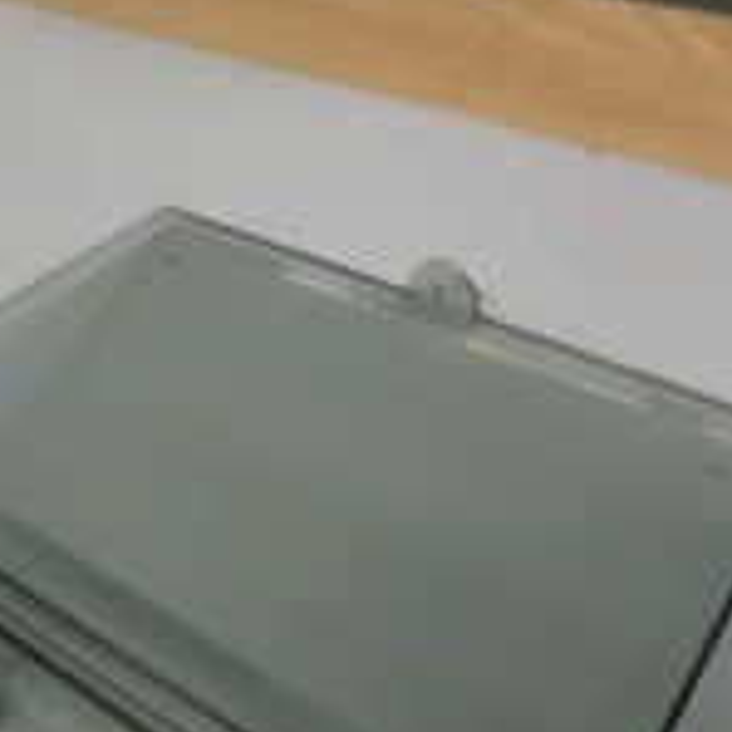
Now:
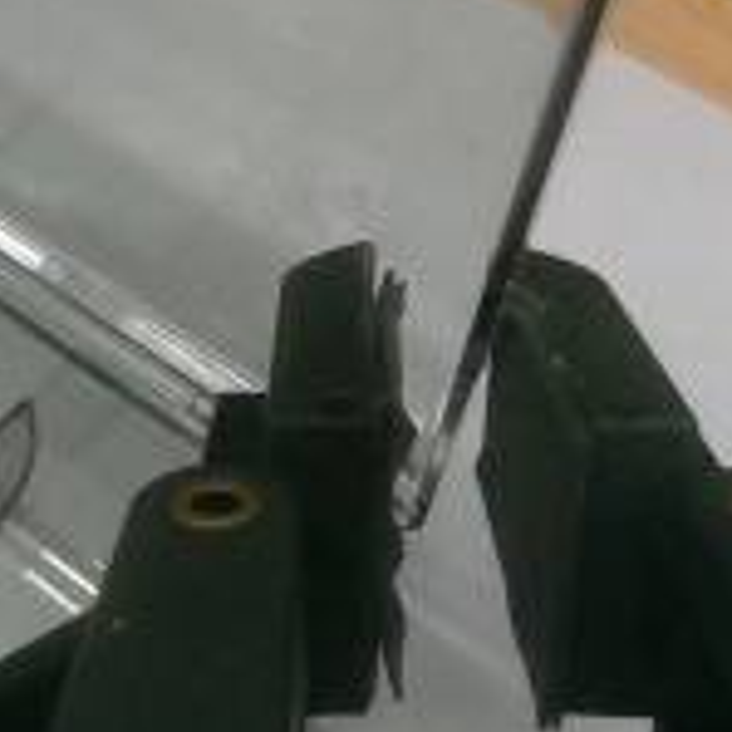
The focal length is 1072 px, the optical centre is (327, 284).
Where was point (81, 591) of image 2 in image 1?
out of view
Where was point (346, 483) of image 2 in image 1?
out of view
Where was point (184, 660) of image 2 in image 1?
on the gripper
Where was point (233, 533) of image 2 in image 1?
on the gripper
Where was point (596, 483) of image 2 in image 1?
out of view
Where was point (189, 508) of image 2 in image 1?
on the gripper
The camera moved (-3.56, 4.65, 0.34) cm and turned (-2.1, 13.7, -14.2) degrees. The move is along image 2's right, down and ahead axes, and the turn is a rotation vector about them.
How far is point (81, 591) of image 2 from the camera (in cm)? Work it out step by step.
Same point in image 1: out of view, so can't triangulate
Depth ≈ 16.9 cm
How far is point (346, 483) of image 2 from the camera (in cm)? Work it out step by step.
Same point in image 1: out of view, so can't triangulate
Depth ≈ 7.6 cm
